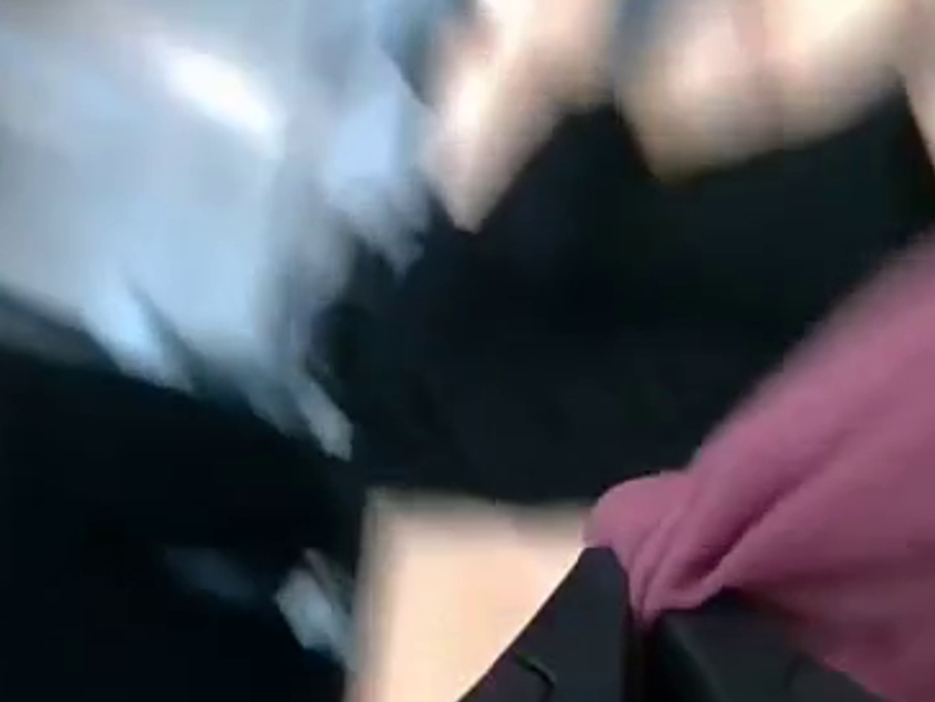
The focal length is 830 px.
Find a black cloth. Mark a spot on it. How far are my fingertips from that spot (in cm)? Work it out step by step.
Where the fingertips would meet: pixel (621, 582), depth ≈ 10.9 cm
Black cloth: pixel (540, 361), depth ≈ 28.2 cm
Forward = object depth - fingertip depth = 28.2 - 10.9 = 17.3 cm
Right of the fingertips ≈ -1.1 cm
Down from the fingertips ≈ -4.5 cm
Distance = sqrt(forward^2 + right^2 + down^2) = sqrt(17.3^2 + (-1.1)^2 + (-4.5)^2) = 17.9 cm
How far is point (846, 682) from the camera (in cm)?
6.8
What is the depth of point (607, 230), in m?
0.264
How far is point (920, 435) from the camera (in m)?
0.114
